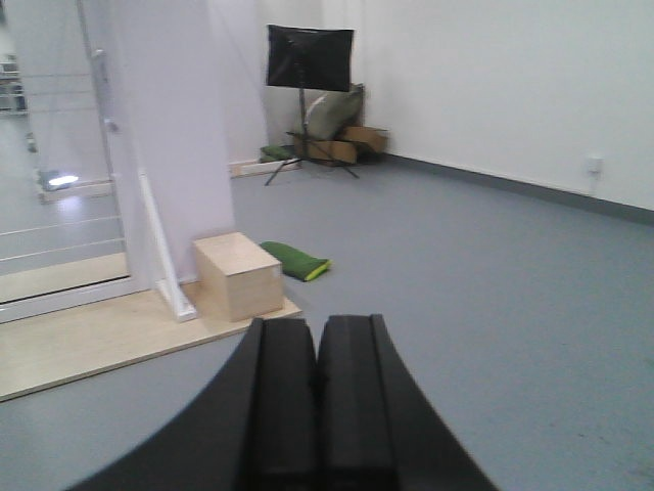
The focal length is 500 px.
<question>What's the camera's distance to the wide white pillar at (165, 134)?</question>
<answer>Approximately 2.28 m</answer>
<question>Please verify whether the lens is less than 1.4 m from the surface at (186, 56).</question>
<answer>No</answer>
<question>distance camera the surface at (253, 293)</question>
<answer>Approximately 2.08 m</answer>
